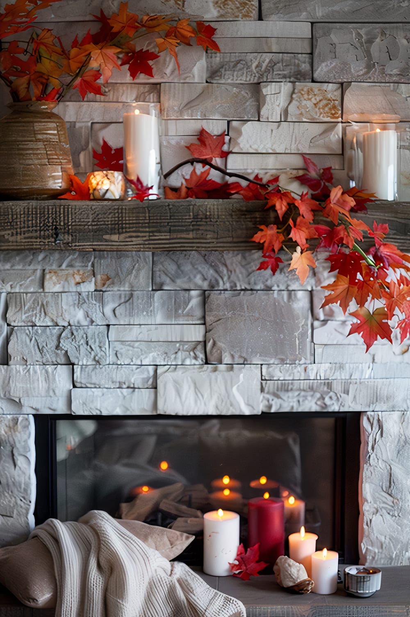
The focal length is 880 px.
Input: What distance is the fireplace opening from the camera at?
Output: 2.18m
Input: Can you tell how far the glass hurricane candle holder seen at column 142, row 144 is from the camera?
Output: 1.99m
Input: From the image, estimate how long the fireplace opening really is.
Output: 0.79m
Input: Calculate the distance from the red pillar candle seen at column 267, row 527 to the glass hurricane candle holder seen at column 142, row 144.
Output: 0.95m
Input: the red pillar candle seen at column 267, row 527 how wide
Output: 0.09m
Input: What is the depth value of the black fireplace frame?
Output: 2.15m
